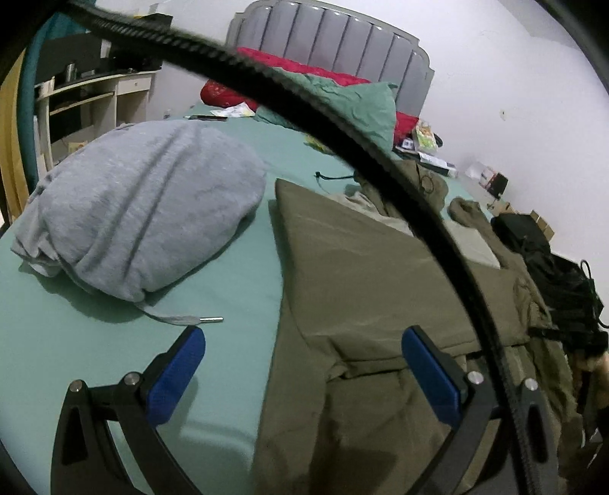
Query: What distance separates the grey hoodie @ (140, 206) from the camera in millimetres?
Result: Approximately 147 mm.
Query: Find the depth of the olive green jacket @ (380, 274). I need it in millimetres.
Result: Its depth is about 283 mm.
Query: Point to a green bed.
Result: (235, 289)
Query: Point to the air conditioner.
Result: I can't spot any air conditioner.
